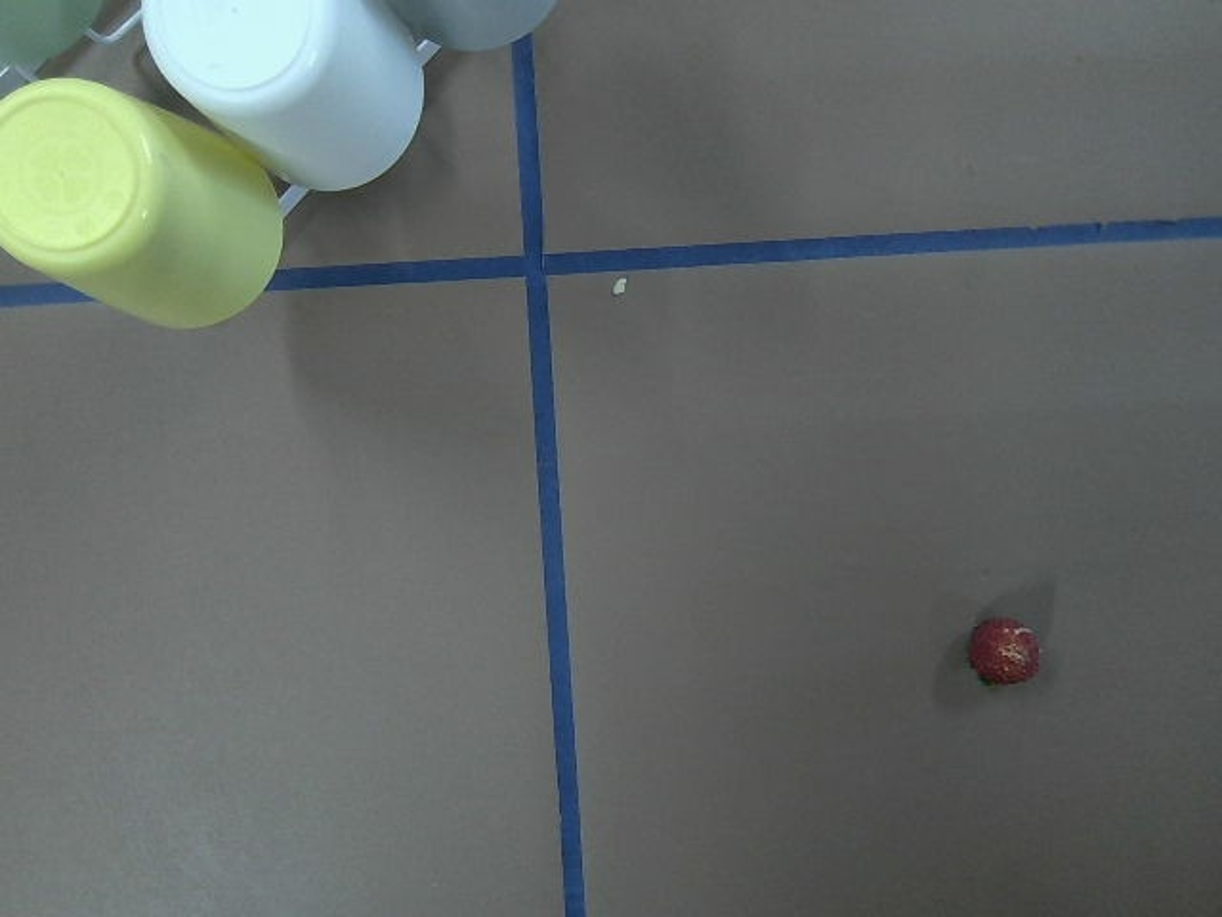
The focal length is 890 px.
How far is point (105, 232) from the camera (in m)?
0.25
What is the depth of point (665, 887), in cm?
43.1
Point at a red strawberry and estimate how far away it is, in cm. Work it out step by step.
Location: (1003, 654)
Opposite edges: (1004, 618), (1004, 682)
Apparent size = 682 - 618 = 64 px
True size: about 2.9 cm
Distance = focal length * true size / apparent size = 890 * 2.9 / 64 = 40.3 cm
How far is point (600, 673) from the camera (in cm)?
42.4
